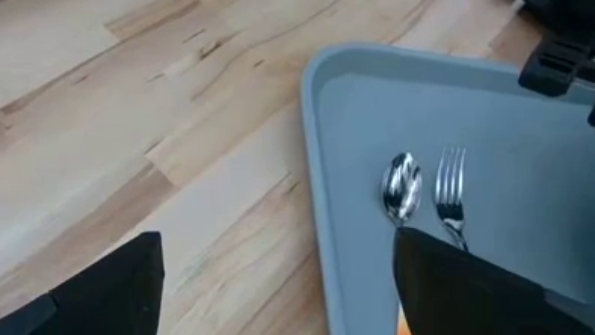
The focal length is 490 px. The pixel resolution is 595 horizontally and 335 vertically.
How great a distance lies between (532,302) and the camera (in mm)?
75

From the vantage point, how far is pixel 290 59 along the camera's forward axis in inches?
17.85

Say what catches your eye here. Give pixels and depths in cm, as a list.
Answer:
- spoon (400, 184): 40.3 cm
- fork (452, 180): 44.3 cm

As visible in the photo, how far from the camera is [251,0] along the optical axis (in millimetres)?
473

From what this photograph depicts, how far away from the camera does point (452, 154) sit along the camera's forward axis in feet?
1.51

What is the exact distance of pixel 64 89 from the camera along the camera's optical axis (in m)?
0.36

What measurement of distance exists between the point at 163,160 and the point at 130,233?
0.06 m

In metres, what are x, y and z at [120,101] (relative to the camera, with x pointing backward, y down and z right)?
(-0.369, -0.052, -0.140)

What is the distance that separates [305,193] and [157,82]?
15.1 centimetres

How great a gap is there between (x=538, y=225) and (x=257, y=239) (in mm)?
255

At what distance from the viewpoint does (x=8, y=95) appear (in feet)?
1.11

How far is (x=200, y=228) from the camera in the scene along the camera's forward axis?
1.123 feet

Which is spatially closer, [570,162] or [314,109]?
[314,109]

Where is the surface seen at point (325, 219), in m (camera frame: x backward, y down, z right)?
(-0.355, 0.037, 0.019)

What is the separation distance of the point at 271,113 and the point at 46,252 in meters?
0.21

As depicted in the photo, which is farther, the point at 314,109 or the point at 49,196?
the point at 314,109

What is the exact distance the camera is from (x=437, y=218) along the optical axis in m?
0.42
